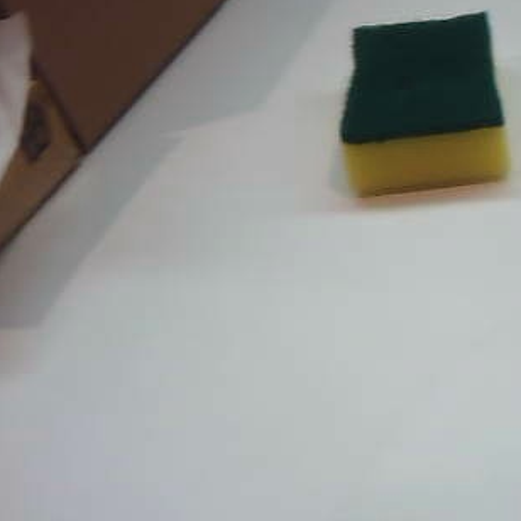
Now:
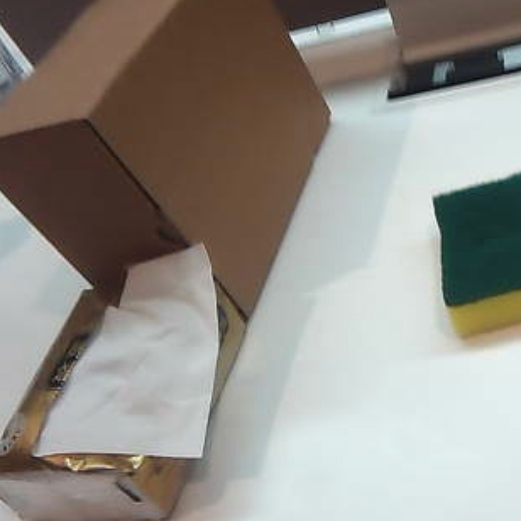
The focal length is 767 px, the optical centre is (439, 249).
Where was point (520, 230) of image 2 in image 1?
[457, 71]
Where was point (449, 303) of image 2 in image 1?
[346, 141]
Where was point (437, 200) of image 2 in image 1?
[358, 33]
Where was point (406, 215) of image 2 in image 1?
[320, 66]
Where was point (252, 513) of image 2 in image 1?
[12, 372]
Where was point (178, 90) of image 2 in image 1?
out of view
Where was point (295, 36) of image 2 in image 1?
out of view
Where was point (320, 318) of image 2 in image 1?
[180, 159]
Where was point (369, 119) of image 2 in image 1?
out of view
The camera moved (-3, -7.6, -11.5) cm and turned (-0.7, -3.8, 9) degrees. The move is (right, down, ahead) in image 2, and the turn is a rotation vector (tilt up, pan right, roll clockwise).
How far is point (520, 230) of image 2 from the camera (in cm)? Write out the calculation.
Match in image 1: (457, 71)
Lens distortion: small
With the camera's turn undone = (457, 71) rotated by (0.7, 3.8, -9) degrees = (479, 56)
Parallax in y = 56 − 230 = -174 px
Pixels from centre = 56 − 249 = -193 px
Depth = (focal length × move down − pixels from centre × move ahead) ÷ parallax = (767 × (-7.6) − (-193) × (-11.5)) ÷ (-174) = (-5829.2 − 2219.5) ÷ (-174) = -8048.7 ÷ (-174) = 46.3 cm
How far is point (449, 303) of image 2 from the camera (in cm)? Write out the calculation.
Match in image 1: (346, 141)
Lens distortion: small
With the camera's turn undone = (346, 141) rotated by (0.7, 3.8, -9) degrees = (381, 144)
Parallax in y = 144 − 303 = -159 px
Pixels from centre = 144 − 249 = -105 px
Depth = (focal length × move down − pixels from centre × move ahead) ÷ parallax = (767 × (-7.6) − (-105) × (-11.5)) ÷ (-159) = (-5829.2 − 1207.5) ÷ (-159) = -7036.7 ÷ (-159) = 44.3 cm
